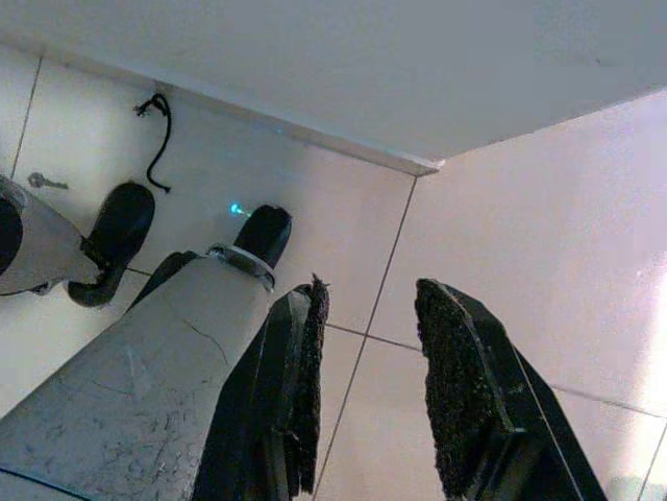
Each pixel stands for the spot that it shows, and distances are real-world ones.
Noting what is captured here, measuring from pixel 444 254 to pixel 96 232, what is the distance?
0.515 m

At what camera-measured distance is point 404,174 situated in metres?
0.644

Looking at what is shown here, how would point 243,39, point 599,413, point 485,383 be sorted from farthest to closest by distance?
point 599,413, point 243,39, point 485,383

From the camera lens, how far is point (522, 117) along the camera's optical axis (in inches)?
12.00

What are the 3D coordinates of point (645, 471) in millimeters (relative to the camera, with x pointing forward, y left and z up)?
(756, -554, -402)

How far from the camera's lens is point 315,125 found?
530mm

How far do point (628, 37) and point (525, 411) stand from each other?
0.627 ft

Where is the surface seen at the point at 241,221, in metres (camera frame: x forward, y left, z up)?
(0.633, 0.142, 0.037)

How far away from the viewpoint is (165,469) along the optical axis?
0.353ft

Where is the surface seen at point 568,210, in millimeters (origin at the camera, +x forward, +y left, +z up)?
(672, -373, 58)

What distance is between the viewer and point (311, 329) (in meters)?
0.088

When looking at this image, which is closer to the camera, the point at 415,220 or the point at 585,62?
the point at 585,62

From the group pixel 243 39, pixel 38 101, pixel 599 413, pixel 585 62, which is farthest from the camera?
pixel 599 413

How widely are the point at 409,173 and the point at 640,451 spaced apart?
2.097 feet

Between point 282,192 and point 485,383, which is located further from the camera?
point 282,192

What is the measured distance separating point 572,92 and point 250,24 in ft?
0.691

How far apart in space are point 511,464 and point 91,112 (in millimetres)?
691

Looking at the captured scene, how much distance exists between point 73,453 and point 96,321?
61.3 centimetres

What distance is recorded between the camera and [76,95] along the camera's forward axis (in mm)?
596

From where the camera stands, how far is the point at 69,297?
2.060 ft

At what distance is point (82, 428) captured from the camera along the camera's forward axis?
10.8 centimetres

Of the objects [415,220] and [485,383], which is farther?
[415,220]

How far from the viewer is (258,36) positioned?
30.2 centimetres
